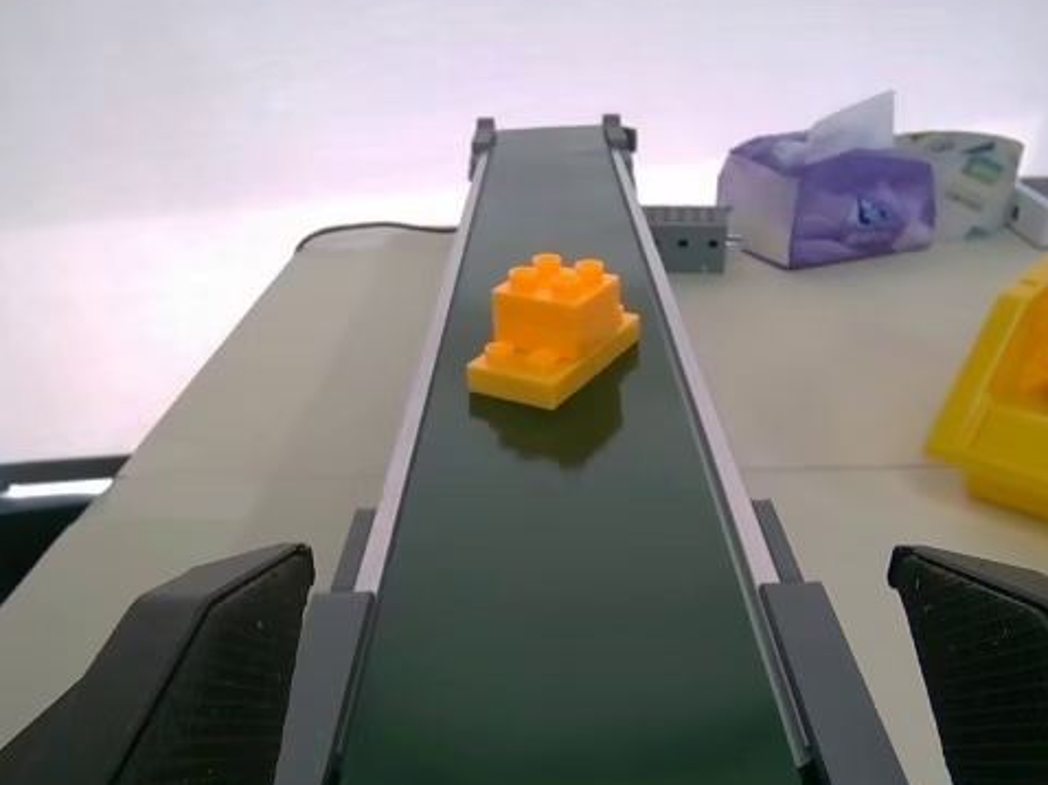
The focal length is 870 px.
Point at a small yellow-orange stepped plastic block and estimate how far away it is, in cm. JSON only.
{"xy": [564, 327], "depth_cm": 25.8}
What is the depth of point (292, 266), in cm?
62.5
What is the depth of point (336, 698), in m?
0.152
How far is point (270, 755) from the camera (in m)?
0.088
